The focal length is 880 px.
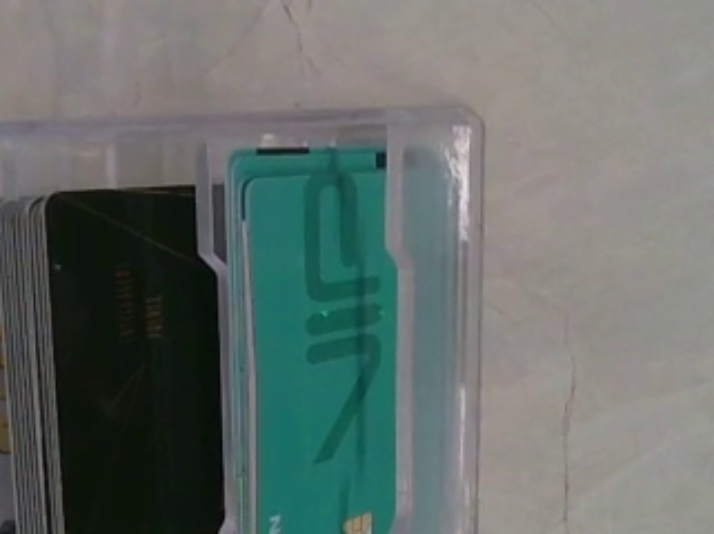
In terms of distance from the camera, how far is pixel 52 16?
197 millimetres

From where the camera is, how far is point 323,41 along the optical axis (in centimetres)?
19.5

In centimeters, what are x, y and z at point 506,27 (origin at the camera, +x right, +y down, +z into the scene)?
(3.1, -5.1, 19.3)

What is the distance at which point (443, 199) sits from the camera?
0.19 meters

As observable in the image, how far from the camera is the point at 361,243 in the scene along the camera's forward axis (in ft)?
0.56

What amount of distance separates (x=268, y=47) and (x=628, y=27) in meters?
0.08

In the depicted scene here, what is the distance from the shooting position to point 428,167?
0.612 ft

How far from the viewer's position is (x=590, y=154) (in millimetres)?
196

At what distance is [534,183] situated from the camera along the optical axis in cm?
19.7

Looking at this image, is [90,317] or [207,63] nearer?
[90,317]

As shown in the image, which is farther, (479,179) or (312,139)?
(479,179)

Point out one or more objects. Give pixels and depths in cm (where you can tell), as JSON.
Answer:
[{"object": "clear box", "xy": [145, 136]}, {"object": "teal card", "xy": [312, 370], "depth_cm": 16.4}, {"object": "black card", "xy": [127, 414], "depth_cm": 15.2}]

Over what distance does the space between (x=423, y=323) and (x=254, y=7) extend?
0.08m

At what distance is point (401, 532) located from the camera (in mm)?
184

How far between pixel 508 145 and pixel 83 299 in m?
0.10

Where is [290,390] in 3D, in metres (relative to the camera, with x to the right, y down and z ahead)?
(-0.013, 0.023, 0.161)
